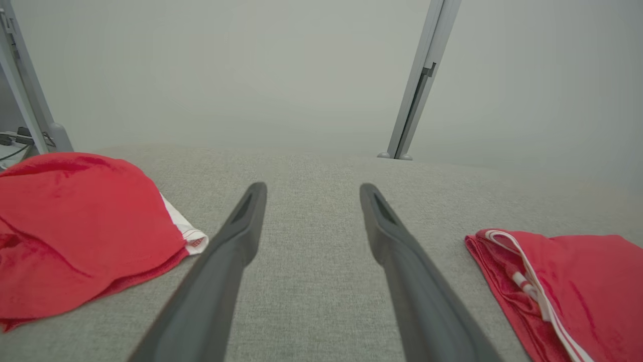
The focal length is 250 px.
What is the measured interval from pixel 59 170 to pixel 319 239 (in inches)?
12.17

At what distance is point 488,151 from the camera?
0.75 meters

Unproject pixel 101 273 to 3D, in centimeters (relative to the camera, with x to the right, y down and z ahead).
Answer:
(-16.7, 7.6, 18.2)

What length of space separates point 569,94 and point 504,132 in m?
0.19

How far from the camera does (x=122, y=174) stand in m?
0.28

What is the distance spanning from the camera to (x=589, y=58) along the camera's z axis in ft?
1.97

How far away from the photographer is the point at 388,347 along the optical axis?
0.559 feet

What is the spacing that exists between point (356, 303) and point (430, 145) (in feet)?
2.14

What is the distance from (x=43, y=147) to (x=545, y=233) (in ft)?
3.94

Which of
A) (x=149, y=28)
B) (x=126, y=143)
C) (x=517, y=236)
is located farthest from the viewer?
(x=126, y=143)

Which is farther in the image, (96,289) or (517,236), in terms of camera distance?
(517,236)

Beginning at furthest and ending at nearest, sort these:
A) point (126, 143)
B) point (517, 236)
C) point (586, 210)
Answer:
1. point (126, 143)
2. point (586, 210)
3. point (517, 236)

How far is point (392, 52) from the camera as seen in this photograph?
23.71 inches

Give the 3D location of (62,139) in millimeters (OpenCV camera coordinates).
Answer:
(-765, -102, 699)

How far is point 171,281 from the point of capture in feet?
0.63

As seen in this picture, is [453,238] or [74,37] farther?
[74,37]

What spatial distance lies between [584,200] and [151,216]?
611 millimetres

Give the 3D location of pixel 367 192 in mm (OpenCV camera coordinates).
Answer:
(19, 7, 97)

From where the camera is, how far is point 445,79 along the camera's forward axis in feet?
2.09

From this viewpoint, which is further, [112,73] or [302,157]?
[112,73]

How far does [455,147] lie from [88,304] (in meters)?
0.83

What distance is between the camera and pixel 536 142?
73.3 centimetres

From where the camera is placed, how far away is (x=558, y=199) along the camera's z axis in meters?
0.37
